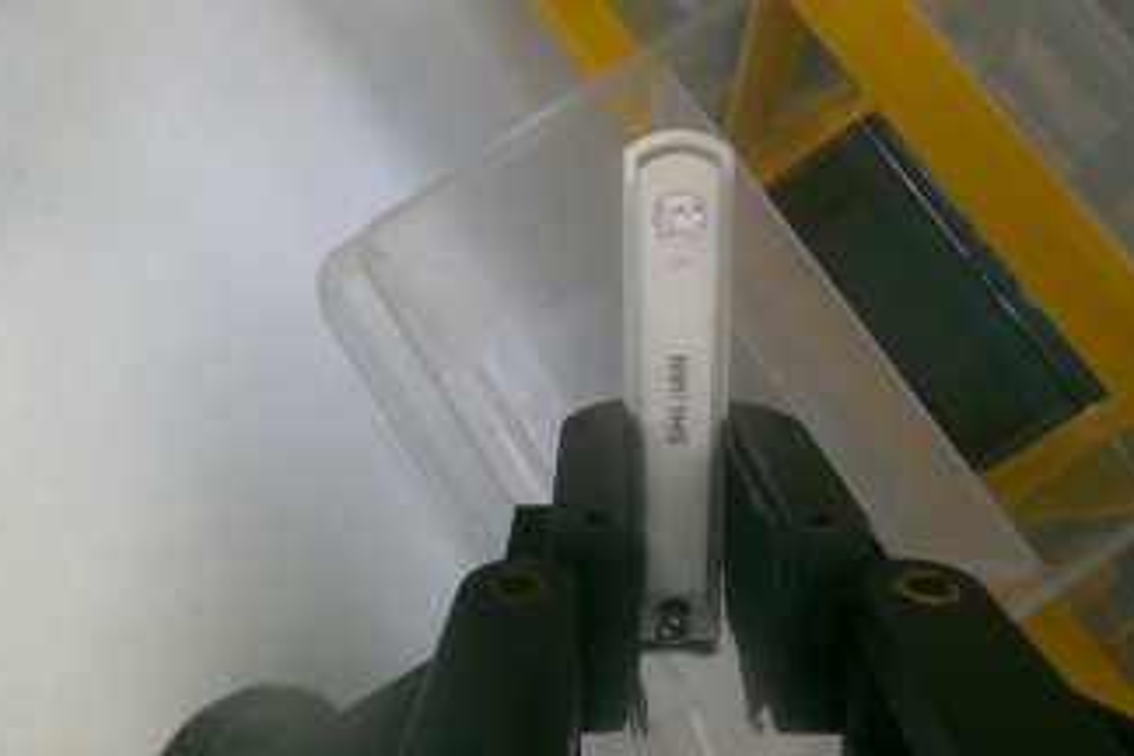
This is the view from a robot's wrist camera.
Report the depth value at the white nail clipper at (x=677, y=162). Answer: 8.5 cm
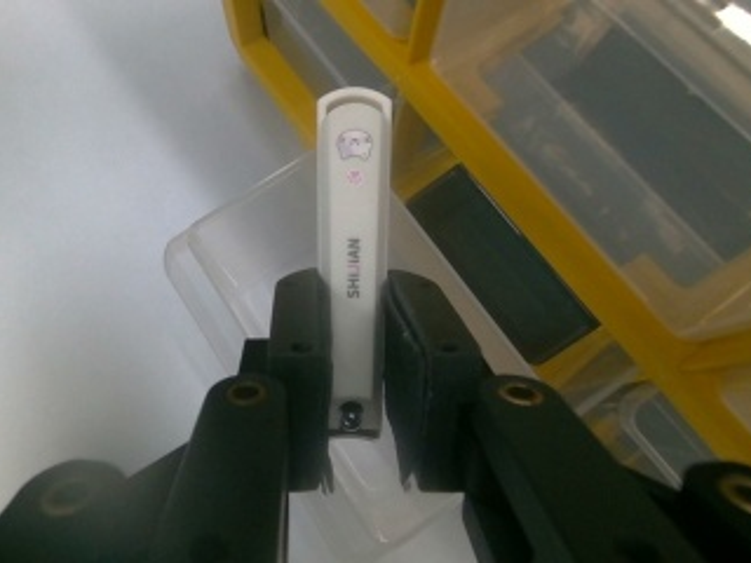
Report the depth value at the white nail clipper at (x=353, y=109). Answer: 8.4 cm
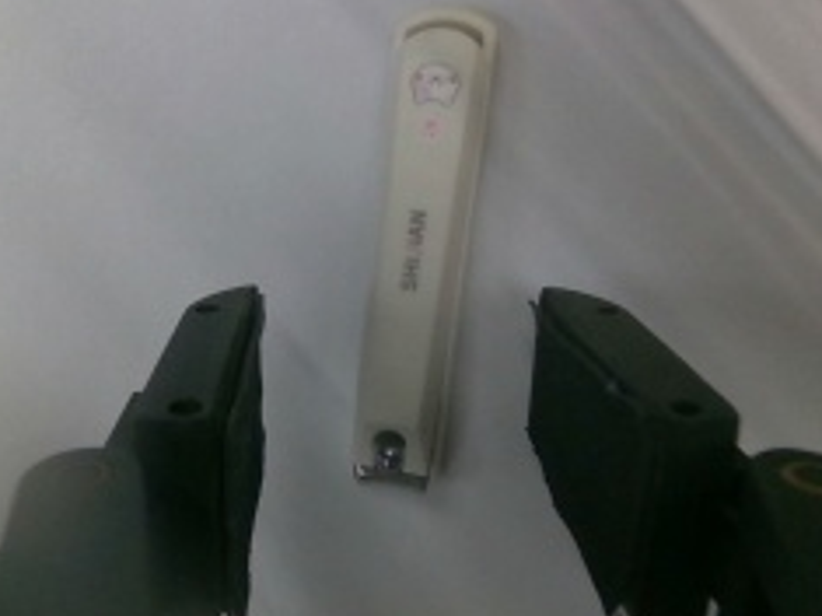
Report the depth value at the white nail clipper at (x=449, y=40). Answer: 11.7 cm
